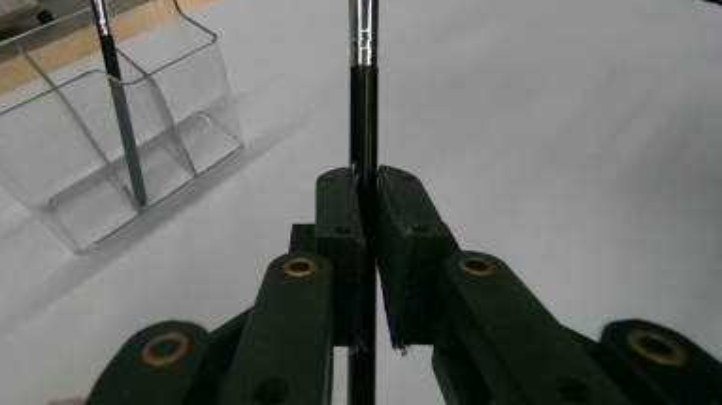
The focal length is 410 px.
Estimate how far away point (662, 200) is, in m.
0.24
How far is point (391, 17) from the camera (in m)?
0.39
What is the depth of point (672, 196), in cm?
24.6
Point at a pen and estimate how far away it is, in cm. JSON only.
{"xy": [121, 102], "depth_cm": 20.4}
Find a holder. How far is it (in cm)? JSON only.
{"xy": [4, 91], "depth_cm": 20.9}
